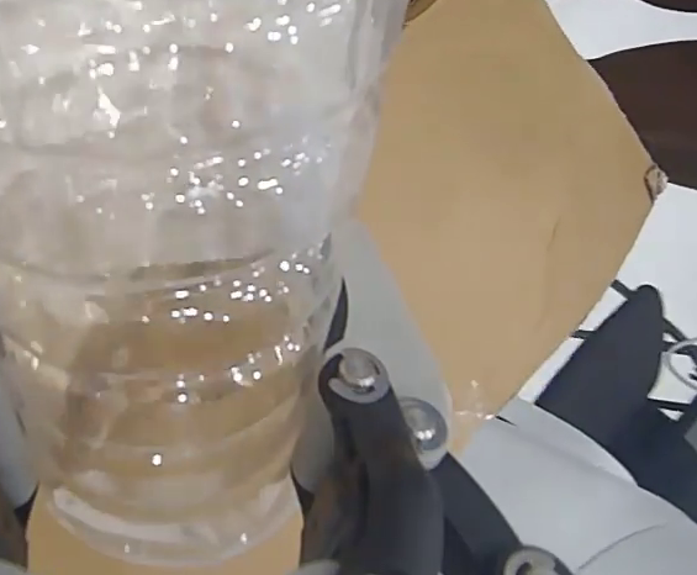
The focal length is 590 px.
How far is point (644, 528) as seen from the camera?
486 mm

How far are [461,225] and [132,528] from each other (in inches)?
6.01

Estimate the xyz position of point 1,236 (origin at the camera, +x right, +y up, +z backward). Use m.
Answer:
(-0.048, 0.007, -0.075)

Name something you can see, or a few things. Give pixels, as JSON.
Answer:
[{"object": "clear bottle", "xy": [135, 64]}]

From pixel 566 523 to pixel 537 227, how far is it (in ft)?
1.09

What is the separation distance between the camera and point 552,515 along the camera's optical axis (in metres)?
0.50

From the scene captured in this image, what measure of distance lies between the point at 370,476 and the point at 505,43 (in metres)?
0.19

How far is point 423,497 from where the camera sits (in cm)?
8.3

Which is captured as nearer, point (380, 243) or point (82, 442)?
point (82, 442)

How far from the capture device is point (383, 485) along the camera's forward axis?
3.22 inches

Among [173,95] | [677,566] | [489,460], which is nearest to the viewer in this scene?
[173,95]

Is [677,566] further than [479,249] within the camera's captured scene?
Yes

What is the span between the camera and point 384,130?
0.674ft

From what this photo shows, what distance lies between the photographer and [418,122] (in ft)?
0.69

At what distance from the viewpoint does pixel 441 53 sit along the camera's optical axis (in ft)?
0.70

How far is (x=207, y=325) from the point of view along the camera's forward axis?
0.09 m

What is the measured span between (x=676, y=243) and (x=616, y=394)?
510 mm

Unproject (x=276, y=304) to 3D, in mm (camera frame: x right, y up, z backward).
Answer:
(-11, -3, -94)
